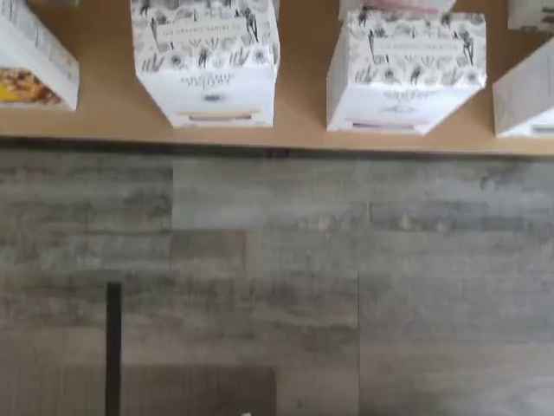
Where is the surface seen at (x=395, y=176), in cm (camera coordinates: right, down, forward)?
(14.9, -5.5, 70.3)

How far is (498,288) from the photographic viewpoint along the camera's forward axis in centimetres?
69.1

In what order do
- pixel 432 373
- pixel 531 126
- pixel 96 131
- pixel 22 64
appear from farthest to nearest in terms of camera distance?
1. pixel 432 373
2. pixel 96 131
3. pixel 531 126
4. pixel 22 64

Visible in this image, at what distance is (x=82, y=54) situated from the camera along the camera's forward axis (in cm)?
63.0

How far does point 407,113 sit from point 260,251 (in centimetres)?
26.7

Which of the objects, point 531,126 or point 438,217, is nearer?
point 531,126

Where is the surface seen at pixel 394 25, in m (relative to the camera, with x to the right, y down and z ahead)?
(0.095, -0.166, 0.454)

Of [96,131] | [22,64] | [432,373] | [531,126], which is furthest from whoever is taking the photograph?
[432,373]

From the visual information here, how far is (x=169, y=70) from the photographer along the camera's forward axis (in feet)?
1.470

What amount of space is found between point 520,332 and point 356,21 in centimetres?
46.4

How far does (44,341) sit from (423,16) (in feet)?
1.910

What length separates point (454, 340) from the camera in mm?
682

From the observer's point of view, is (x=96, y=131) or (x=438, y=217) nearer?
(x=96, y=131)

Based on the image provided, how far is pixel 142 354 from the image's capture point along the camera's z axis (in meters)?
0.672

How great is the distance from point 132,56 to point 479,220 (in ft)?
1.604

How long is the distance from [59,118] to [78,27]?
0.113 metres

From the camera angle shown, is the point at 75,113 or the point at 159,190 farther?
the point at 159,190

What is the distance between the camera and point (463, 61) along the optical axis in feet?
1.484

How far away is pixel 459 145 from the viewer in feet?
2.087

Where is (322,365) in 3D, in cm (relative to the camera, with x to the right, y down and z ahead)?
(4.9, 19.0, 67.4)

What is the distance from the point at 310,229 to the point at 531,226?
0.296 m

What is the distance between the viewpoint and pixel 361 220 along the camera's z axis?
696 mm

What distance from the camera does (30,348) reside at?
26.36 inches
